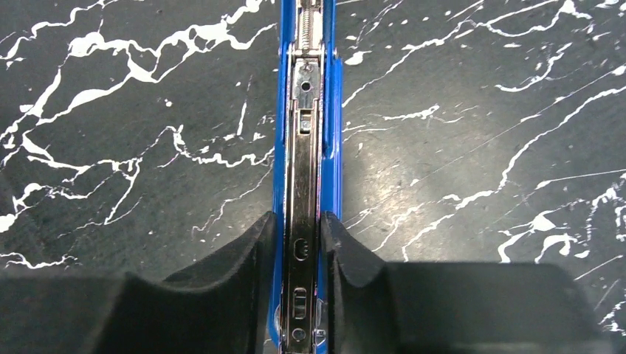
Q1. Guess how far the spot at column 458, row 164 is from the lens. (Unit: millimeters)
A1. 160 mm from the camera.

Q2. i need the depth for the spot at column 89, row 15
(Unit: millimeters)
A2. 174 mm, roughly.

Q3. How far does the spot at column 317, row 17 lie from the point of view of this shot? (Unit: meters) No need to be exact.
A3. It's roughly 0.14 m from the lens.

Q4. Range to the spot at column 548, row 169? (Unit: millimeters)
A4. Roughly 157 mm.

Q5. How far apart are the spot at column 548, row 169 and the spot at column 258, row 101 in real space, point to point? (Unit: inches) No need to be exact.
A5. Just about 6 in.

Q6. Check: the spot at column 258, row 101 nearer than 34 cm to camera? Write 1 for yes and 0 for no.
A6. 1

